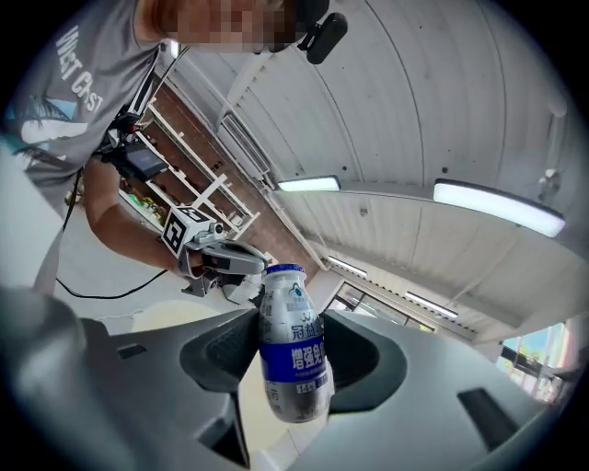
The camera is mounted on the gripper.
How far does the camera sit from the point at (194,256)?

7 inches.

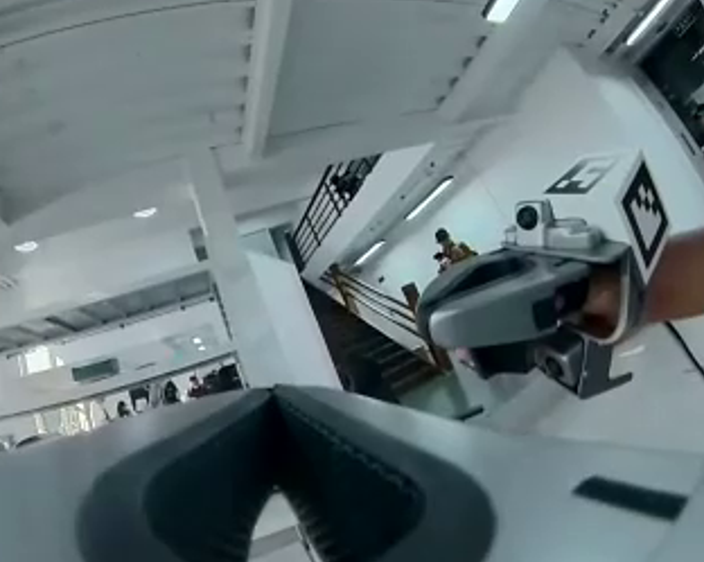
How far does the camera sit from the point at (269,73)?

72 inches.

